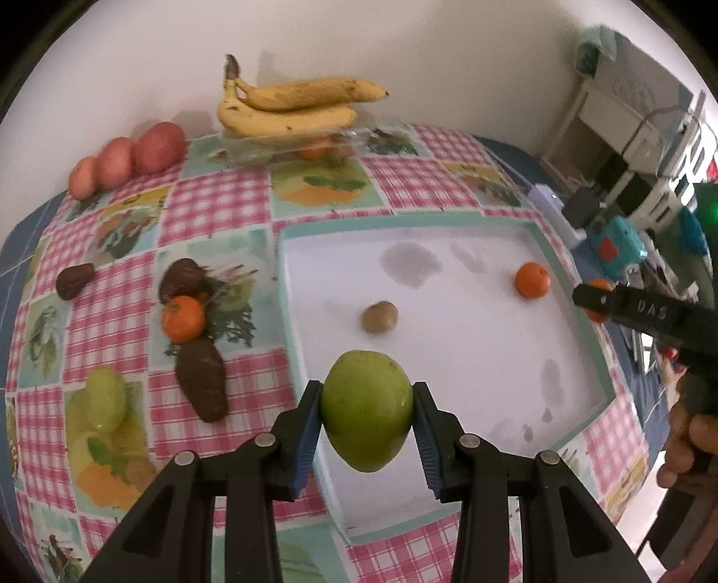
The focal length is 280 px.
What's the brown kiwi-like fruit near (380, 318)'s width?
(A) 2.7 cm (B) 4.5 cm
(A) 2.7 cm
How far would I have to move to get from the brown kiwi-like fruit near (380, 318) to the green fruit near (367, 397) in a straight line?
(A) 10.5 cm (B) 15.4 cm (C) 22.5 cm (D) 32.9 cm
(A) 10.5 cm
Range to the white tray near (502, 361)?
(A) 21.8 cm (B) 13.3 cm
(A) 21.8 cm
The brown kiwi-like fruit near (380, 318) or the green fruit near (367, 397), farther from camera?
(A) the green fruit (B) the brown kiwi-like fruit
(B) the brown kiwi-like fruit
